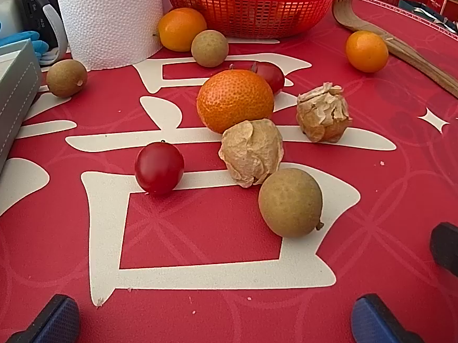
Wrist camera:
(1) How much jaw opening does the cherry tomato at (159, 167) require (centimeters)? Answer in a sentence.
Solution: To grasp the cherry tomato at (159, 167), the gripper must open about 2.2 centimeters.
(2) Distance, the brown round fruit at (65, 76) to the cherry tomato at (159, 167) (centimeters)? Answer in a sentence.
Solution: The distance of the brown round fruit at (65, 76) from the cherry tomato at (159, 167) is about 10.6 centimeters.
(3) Identify the one closer to the camera: the brown round fruit at (65, 76) or the mandarin at (235, 95). Answer in a sentence.
Solution: Of the brown round fruit at (65, 76) and the mandarin at (235, 95), the camera is closer to the mandarin.
